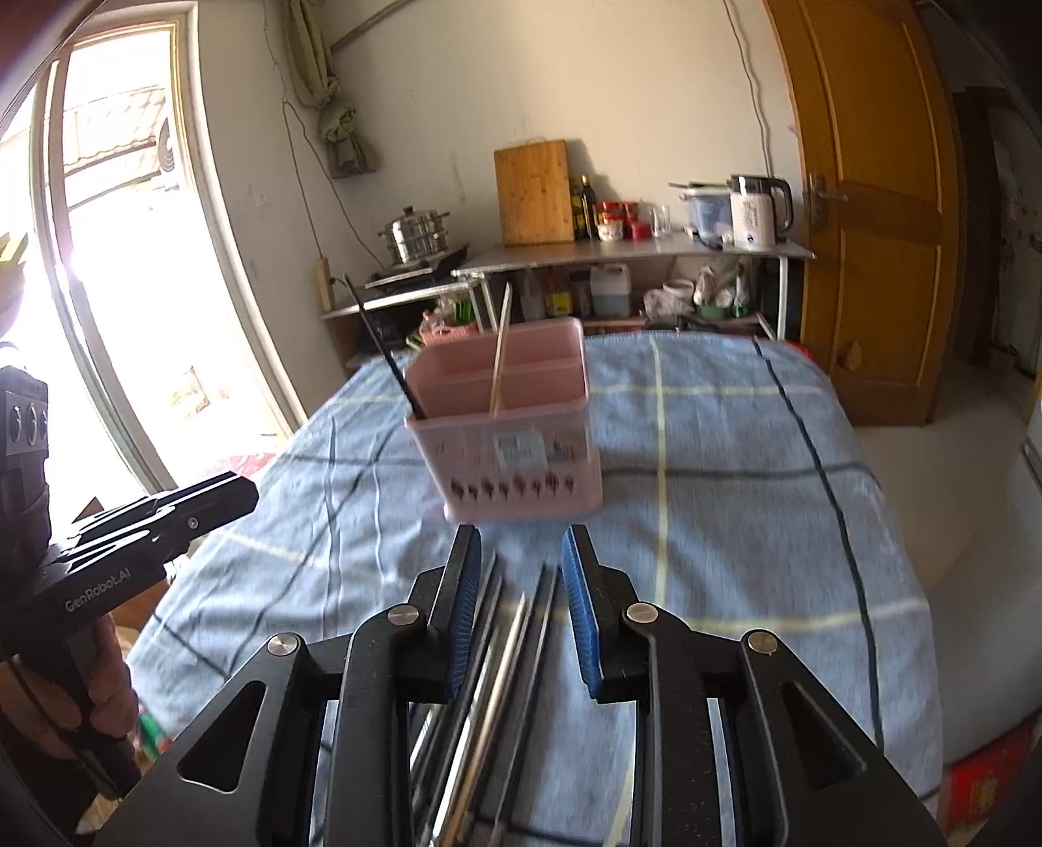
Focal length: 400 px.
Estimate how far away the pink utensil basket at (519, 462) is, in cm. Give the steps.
Real size ~ 13.9 cm
Opposite edges: (413, 437), (588, 414)
Apparent size = sqrt((588 - 413)**2 + (437 - 414)**2) = 177 px
Depth = focal length * real size / apparent size = 400 * 13.9 / 177 = 31.4 cm
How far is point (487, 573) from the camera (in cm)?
30.8
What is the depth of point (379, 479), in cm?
43.8
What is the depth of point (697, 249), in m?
1.055
